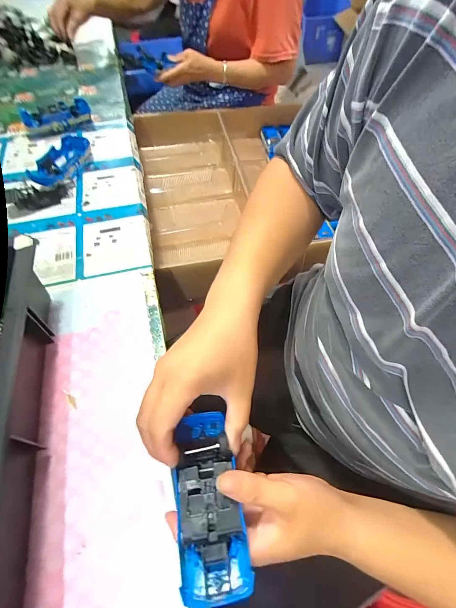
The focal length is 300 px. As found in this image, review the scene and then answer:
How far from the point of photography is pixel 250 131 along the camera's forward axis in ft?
3.441

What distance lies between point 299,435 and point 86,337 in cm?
32.1

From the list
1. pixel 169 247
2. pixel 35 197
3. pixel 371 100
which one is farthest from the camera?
pixel 169 247

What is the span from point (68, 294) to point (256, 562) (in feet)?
1.253

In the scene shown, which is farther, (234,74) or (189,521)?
(234,74)

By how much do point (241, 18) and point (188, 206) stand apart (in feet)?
1.771

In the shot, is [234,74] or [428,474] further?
[234,74]

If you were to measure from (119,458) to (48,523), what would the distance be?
0.263 feet

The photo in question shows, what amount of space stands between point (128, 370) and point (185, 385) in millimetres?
160

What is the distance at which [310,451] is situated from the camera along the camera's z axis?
1.363ft

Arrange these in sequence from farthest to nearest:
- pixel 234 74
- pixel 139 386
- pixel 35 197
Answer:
pixel 234 74
pixel 35 197
pixel 139 386

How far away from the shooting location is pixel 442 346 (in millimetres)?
215

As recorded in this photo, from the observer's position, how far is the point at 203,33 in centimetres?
93.3

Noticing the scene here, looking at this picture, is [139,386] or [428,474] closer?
[428,474]

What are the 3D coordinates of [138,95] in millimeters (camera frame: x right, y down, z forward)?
(-428, -990, 1437)

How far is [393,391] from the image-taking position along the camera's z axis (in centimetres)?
26.7

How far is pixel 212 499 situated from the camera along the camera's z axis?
9.56 inches

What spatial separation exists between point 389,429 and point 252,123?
1.039 m

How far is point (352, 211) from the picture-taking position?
0.246m

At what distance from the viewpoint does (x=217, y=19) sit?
858 mm

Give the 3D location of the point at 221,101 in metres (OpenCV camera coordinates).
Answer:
(-0.021, -0.687, 1.027)

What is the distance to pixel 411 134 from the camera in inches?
7.31

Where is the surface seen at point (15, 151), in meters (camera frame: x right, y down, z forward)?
(-0.459, -0.329, 0.652)
